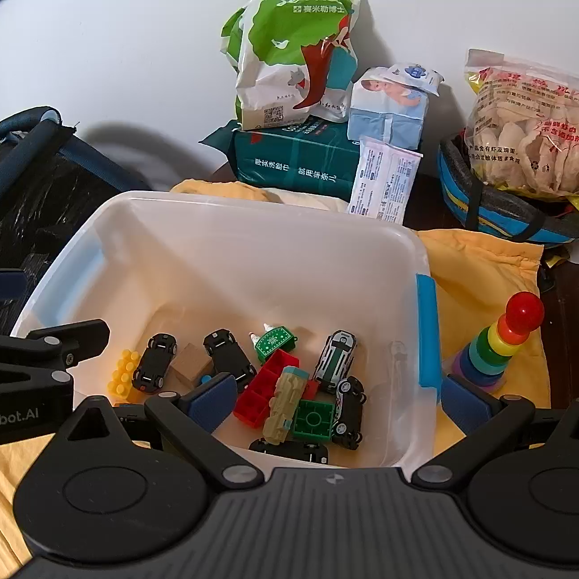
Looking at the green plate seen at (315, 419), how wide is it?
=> Close to 0.031 metres.
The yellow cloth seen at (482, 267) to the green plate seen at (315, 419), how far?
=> Looks like 0.267 metres.
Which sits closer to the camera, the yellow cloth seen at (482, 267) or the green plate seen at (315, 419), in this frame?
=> The green plate is closest.
